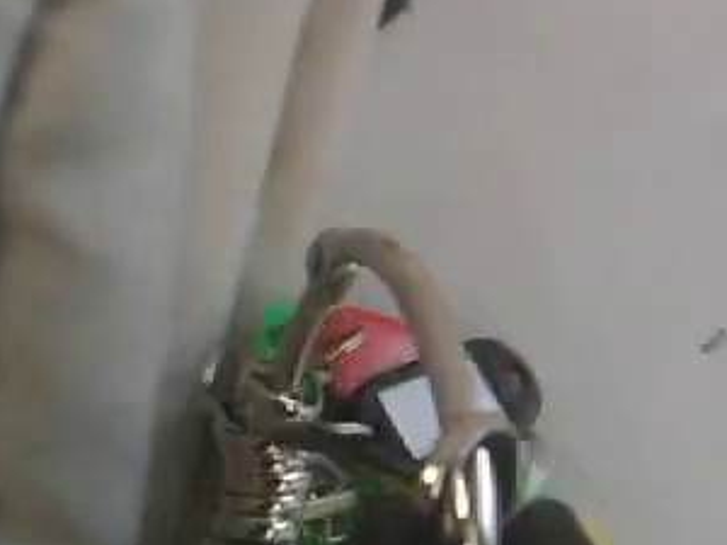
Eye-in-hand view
**So how far away from us is pixel (x=725, y=313) in this picture? Answer in a sentence.**
Pixel (x=725, y=313) sits about 25.9 cm away.

**the depth at pixel (x=691, y=318)? Answer in a sentence.**
Its depth is about 25.9 cm.

**How far is pixel (x=539, y=420) from me, looking through this camera? Tell me briefly.**
25.4 cm.

